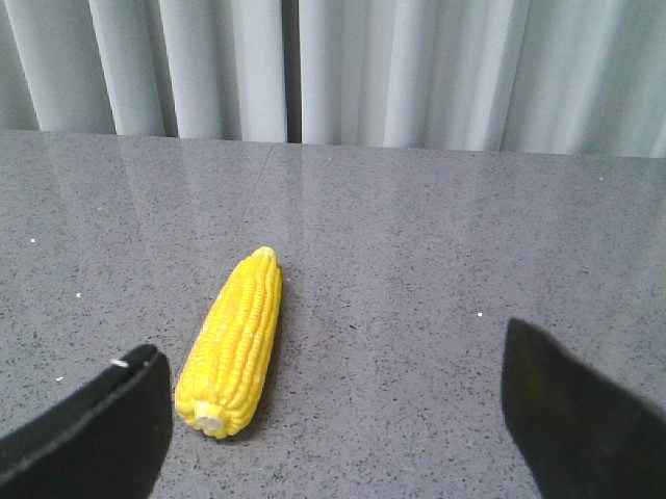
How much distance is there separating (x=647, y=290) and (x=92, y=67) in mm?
706

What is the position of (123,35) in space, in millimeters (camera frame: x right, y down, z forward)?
(-262, -257, 658)

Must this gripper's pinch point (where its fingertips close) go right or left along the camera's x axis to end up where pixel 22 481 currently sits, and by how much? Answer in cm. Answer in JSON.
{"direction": "left", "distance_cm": 4.2}

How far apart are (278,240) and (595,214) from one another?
0.34m

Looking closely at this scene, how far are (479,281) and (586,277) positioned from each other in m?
0.10

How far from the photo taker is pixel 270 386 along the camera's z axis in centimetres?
35.9

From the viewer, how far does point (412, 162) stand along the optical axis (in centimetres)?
66.3

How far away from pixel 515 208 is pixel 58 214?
1.609 ft

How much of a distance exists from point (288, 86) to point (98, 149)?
0.26 meters

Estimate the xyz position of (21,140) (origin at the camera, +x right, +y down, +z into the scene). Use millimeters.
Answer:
(-416, -131, 699)

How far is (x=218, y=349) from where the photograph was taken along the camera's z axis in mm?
321

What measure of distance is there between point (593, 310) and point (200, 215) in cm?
38.5

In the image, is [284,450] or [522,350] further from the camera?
[284,450]

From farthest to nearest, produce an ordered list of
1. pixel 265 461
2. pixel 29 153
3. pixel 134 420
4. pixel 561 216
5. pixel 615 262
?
pixel 29 153, pixel 561 216, pixel 615 262, pixel 265 461, pixel 134 420

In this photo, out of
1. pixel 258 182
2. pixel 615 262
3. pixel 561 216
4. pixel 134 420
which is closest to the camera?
pixel 134 420

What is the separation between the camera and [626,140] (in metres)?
0.69

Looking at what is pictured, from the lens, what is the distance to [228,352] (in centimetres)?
32.0

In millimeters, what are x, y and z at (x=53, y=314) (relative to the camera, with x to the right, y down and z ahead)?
(-219, 61, 410)

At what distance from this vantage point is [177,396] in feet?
1.02

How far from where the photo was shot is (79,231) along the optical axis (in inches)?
20.27

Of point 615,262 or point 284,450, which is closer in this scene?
point 284,450

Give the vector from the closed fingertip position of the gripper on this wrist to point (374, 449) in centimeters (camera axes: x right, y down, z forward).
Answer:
(2.4, 9.9, 20.2)

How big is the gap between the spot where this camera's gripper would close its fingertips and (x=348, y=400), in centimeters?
24.5

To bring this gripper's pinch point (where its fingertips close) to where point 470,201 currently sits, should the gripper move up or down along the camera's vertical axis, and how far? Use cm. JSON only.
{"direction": "up", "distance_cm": 7.3}

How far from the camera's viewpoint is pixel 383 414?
34.0cm

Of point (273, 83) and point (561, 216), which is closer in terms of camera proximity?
point (561, 216)

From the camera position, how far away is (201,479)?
0.30 meters
